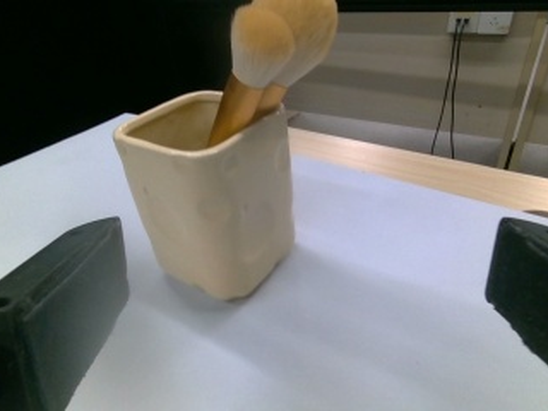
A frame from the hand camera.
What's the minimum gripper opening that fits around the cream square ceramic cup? Approx. 0.10 m
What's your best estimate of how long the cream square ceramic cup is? Approx. 0.13 m
